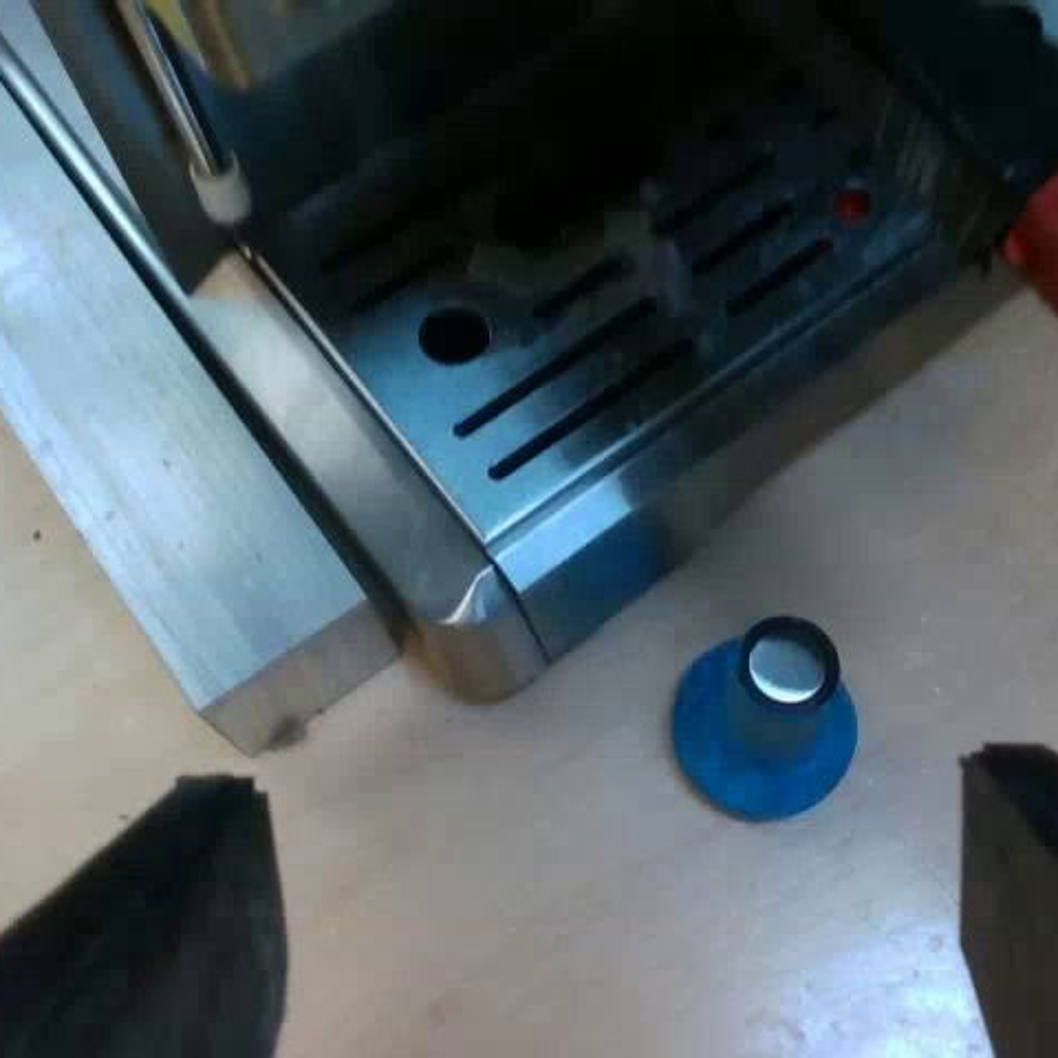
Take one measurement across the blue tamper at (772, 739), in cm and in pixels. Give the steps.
True span ≈ 5.0 cm
Edges: (723, 641), (807, 809)
Span in pixels = √((807 - 723)² + (809 - 641)²) = 188 px
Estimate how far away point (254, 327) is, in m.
0.36
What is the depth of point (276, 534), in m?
0.34
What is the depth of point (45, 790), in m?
0.38
